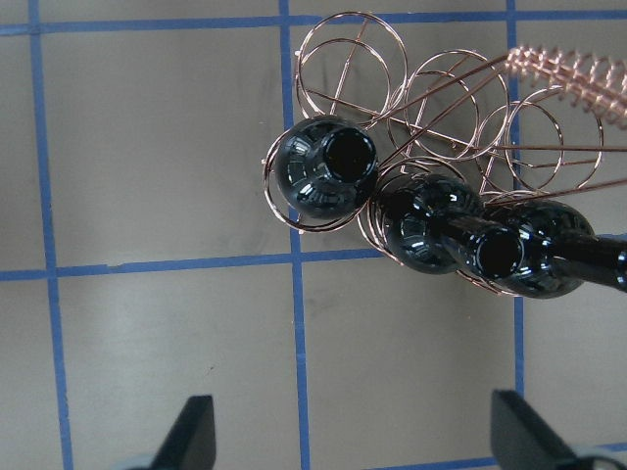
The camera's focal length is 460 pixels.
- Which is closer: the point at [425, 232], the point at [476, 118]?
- The point at [425, 232]
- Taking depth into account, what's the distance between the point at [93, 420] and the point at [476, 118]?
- Approx. 49 cm
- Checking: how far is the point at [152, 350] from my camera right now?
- Approx. 47 cm
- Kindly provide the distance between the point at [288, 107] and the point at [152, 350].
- Approx. 28 cm
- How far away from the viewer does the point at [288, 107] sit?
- Approx. 46 cm
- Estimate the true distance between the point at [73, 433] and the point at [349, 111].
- Approx. 43 cm
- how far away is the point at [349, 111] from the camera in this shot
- Approx. 46 cm
